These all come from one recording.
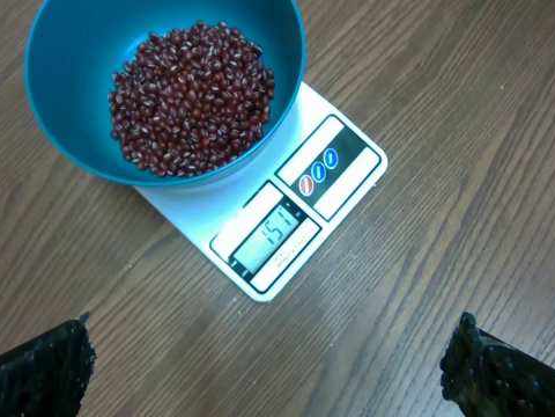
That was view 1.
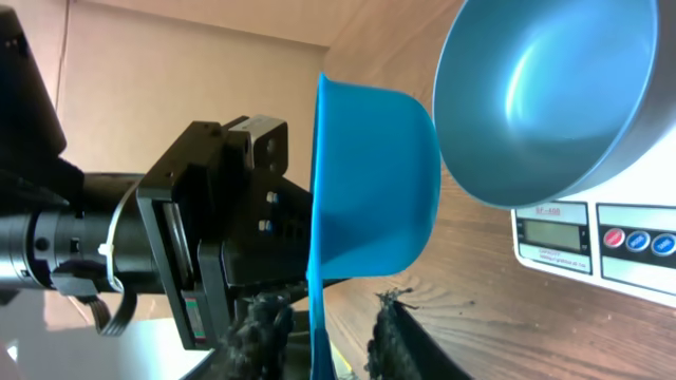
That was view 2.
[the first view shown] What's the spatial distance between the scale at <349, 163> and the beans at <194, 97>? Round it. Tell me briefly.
~12 centimeters

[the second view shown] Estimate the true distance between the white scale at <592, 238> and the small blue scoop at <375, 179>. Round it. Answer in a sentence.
It's about 23 centimeters.

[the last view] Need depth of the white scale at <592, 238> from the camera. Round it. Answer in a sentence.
Its depth is about 25 centimeters.

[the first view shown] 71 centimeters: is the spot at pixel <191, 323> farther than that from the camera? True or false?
False.

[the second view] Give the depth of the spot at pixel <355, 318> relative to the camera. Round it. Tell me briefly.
About 71 centimeters from the camera.

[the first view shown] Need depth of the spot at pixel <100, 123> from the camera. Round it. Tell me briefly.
About 27 centimeters from the camera.

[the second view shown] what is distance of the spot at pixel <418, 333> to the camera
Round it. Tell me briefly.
Somewhere near 7 centimeters.

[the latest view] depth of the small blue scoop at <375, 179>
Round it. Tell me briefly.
About 11 centimeters.

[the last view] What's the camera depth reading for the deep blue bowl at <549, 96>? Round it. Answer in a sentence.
It's 26 centimeters away.

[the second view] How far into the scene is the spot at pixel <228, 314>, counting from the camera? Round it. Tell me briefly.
Around 15 centimeters.

